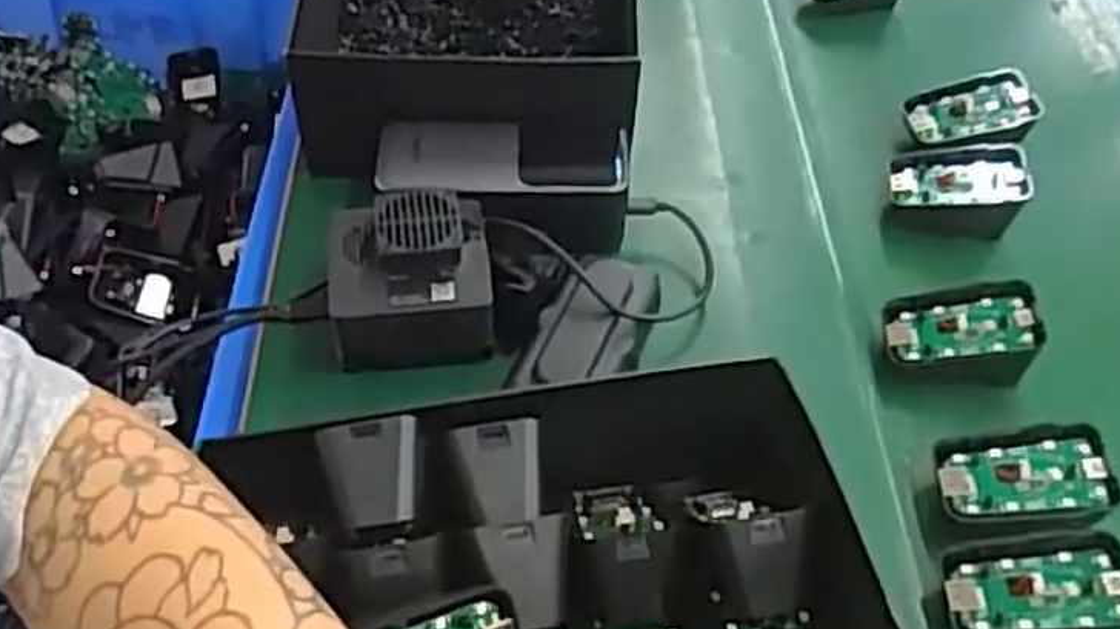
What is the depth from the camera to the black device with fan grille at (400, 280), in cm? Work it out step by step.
Edge pixels: (410, 190), (410, 368)
True size parallel to the image plane: about 8.8 cm
Size in pixels = 368 - 190 = 178 px
Focal length: about 1090 px
Depth = focal length * true size / size in pixels = 1090 * 8.8 / 178 = 53.9 cm
